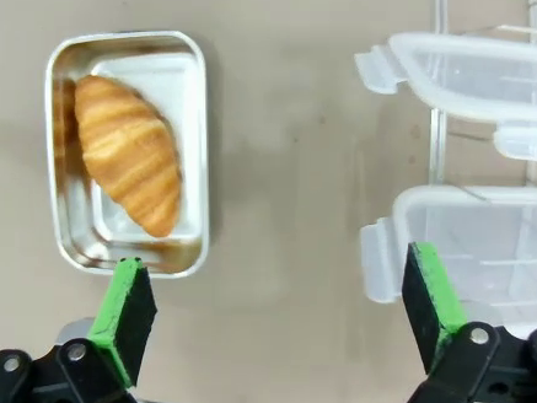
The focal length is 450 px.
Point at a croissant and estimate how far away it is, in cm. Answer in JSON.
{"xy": [129, 155], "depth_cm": 33.2}
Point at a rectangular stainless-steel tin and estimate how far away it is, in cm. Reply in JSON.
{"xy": [160, 63], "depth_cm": 36.3}
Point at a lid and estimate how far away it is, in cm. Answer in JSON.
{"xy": [533, 258], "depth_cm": 36.1}
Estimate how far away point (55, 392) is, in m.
0.083
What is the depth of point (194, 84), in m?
0.363
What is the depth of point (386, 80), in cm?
23.2
